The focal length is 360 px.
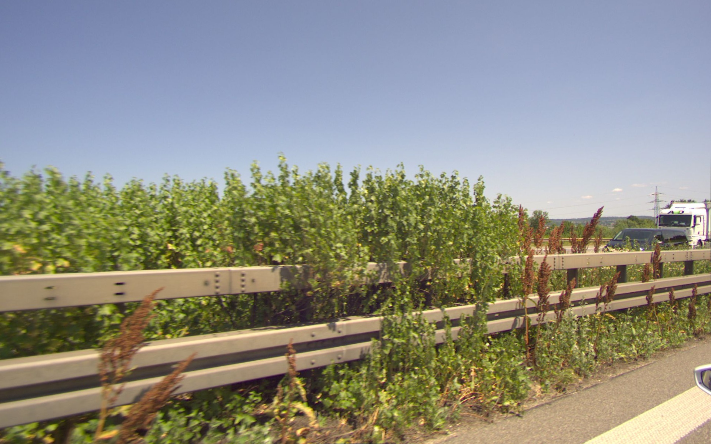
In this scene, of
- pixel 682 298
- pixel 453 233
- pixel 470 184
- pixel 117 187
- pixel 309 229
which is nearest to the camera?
pixel 309 229

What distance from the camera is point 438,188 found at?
146 inches

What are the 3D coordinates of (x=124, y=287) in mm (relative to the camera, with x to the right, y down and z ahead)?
(-1455, 377, 2271)

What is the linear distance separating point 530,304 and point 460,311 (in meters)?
0.97

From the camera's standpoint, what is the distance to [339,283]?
112 inches

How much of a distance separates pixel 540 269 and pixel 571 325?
28.1 inches

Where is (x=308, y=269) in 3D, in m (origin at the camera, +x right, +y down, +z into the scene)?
(-0.39, 0.33, 2.82)

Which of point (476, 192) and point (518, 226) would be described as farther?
point (518, 226)

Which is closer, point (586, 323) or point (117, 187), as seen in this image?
point (117, 187)

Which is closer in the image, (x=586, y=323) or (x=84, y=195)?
(x=84, y=195)

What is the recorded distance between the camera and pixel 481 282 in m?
3.60

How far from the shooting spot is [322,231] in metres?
2.70

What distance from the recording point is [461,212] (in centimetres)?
352

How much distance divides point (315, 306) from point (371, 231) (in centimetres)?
82

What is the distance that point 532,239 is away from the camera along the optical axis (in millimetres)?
5088

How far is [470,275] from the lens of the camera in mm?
3649

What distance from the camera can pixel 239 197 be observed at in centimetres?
267

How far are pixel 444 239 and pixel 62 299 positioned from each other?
2.94 m

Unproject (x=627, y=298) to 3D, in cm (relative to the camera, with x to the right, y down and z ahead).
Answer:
(380, 99, 514)

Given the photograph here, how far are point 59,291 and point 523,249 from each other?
465cm

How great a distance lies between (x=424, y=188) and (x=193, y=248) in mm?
2229

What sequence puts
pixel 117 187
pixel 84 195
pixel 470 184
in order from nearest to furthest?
pixel 84 195 < pixel 117 187 < pixel 470 184

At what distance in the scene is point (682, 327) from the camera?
17.0 ft
